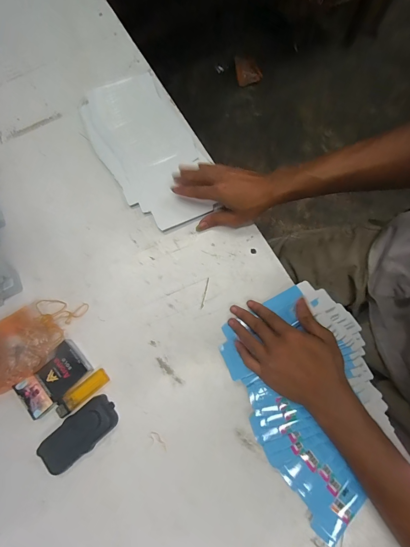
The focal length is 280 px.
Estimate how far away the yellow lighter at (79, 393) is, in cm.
40.5
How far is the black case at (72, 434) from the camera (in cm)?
38.0
